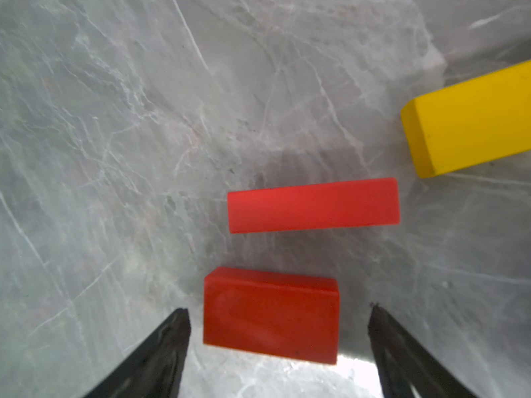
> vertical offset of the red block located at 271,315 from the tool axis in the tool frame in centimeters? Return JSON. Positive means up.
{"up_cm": 0.2}
